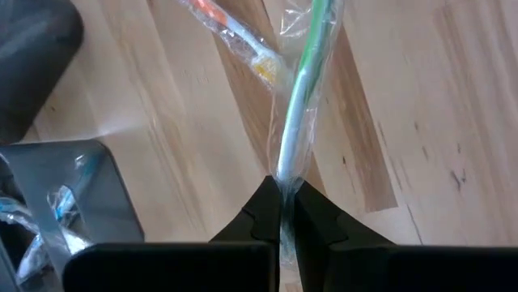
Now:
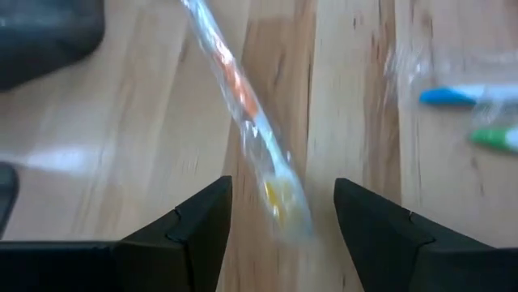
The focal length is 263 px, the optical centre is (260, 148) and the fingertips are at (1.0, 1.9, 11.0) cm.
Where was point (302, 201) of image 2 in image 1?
[281, 63]
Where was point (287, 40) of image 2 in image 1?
out of view
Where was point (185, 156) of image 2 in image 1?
[196, 75]
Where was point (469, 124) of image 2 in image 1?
out of view
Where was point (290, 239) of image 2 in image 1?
[282, 88]
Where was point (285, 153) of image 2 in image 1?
[258, 38]
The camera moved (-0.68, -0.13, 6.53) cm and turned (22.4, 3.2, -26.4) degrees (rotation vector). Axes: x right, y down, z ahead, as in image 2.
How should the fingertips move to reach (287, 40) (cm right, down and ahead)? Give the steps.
In image 1: out of view, so can't triangulate
Depth by eye ≈ 16.0 cm
Right of the camera = (x − centre x) × depth ÷ focal length = (287 − 260) × 16.0 ÷ 263 = 1.6 cm
Down from the camera = (y − centre y) × depth ÷ focal length = (40 − 148) × 16.0 ÷ 263 = -6.6 cm
Offset = (right, down, depth) − fingertips = (1.6, -6.6, 16.0) − (1.0, 1.9, 11.0) = (0.6, -8.5, 5.0) cm
Between the fingers? no
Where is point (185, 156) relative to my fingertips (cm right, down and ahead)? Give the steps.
In image 1: (196, 75)
Lens distortion: small
Corrected for the turn = (196, 75) rotated by (-22.4, -3.2, 26.4) degrees = (199, 153)
Disparity in x = 199 − 185 = 14 px
Pixels from centre = 199 − 260 = -61 px
Depth = (focal length × move right − pixels from centre × move ahead) ÷ disparity = (263 × (-0.68) − (-61) × 6.53) ÷ 14 = (-178.84 − (-398.33)) ÷ 14 = 219.49 ÷ 14 = 15.7 cm
Right of the camera = (x − centre x) × depth ÷ focal length = (185 − 260) × 15.7 ÷ 263 = -4.5 cm
Down from the camera = (y − centre y) × depth ÷ focal length = (156 − 148) × 15.7 ÷ 263 = 0.5 cm
Offset = (right, down, depth) − fingertips = (-4.5, 0.5, 15.7) − (1.0, 1.9, 11.0) = (-5.5, -1.4, 4.7) cm
Between the fingers? no
